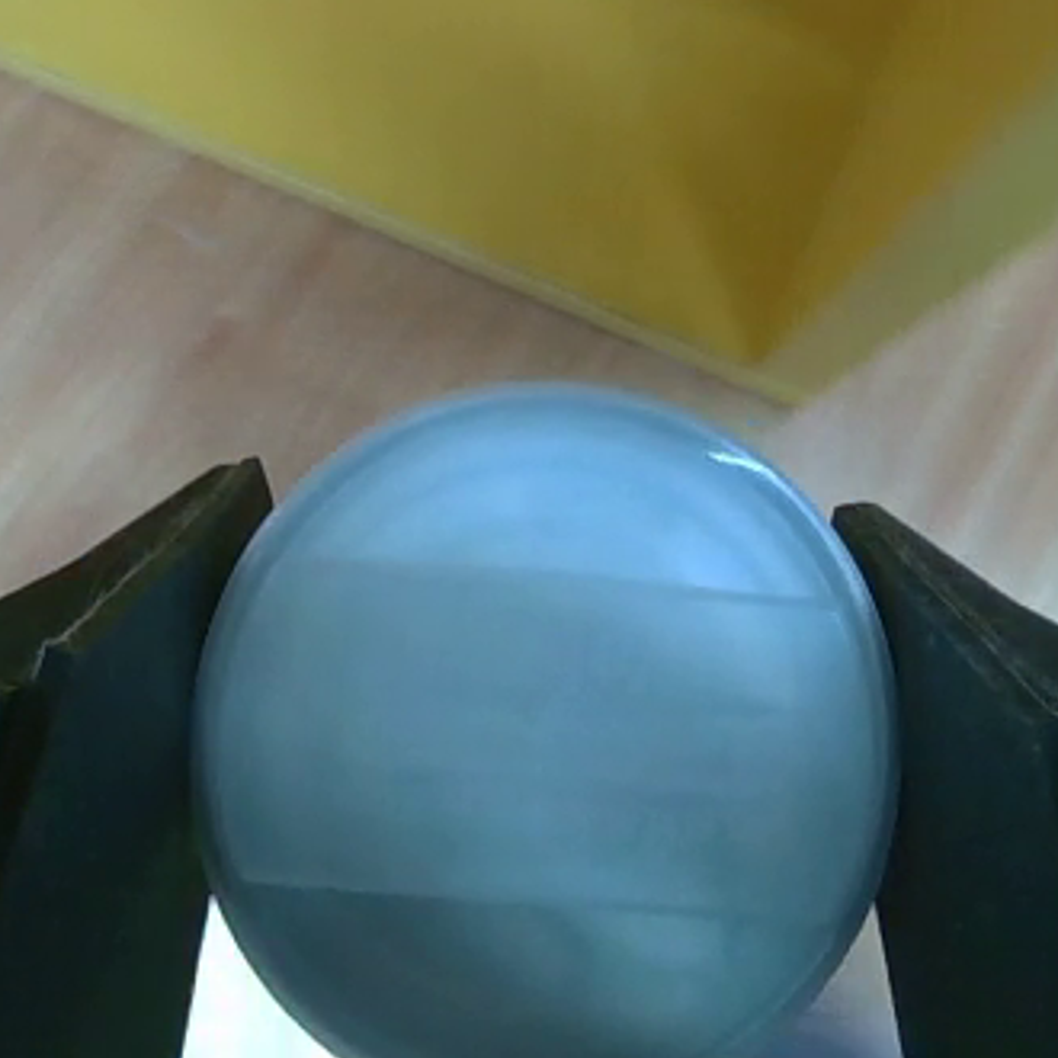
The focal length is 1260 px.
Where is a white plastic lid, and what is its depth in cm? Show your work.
Location: (546, 767)
Endpoints: (197, 750), (892, 750)
Span in the image = 892 - 197 = 695 px
Physical span ≈ 6.2 cm
Depth = focal length * physical span / span in the image = 1260 * 6.2 / 695 = 11.2 cm
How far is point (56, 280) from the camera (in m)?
0.243
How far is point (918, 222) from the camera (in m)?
0.135
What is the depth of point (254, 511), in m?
0.134
